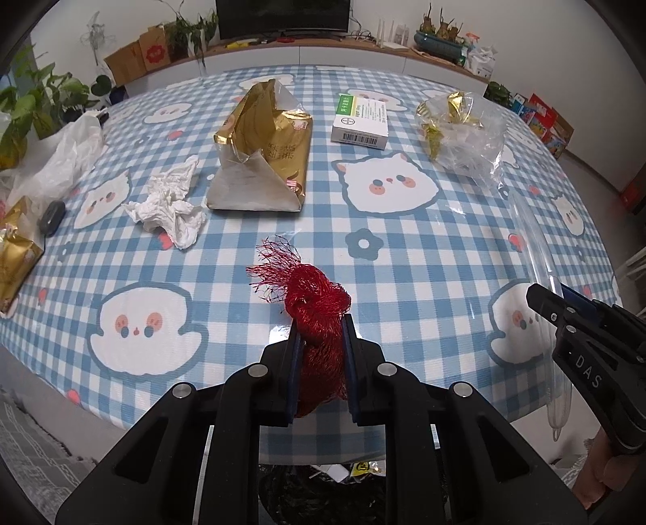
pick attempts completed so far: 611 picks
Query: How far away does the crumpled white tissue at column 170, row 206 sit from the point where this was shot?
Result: Roughly 17.5 cm
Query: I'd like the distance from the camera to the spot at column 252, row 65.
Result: Roughly 98.4 cm
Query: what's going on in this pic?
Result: A black two-jaw gripper is holding a bundle of red mesh in front of a table with a blue checked cover, with gold packaging, a crumpled tissue, a small box and clear plastic lying on it.
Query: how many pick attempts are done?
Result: 611 picks have been completed so far.
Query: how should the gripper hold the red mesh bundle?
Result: Gently, around its bunched middle
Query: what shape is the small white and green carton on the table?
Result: It's a rectangular box.
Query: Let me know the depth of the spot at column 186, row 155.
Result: Roughly 24.1 cm
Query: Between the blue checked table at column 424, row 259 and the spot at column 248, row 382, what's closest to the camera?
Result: The spot at column 248, row 382
